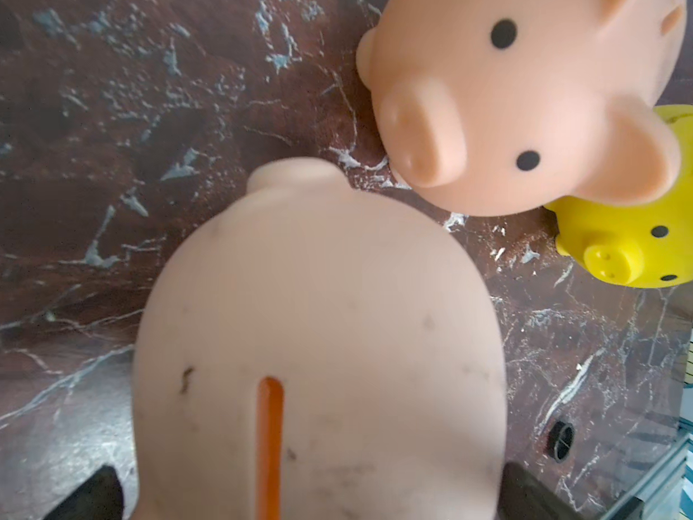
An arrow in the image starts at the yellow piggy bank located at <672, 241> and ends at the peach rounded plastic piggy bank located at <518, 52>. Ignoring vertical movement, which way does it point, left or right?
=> left
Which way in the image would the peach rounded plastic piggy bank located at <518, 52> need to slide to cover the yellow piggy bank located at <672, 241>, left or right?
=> right
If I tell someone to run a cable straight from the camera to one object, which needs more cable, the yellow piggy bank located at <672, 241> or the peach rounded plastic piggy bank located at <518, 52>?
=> the yellow piggy bank
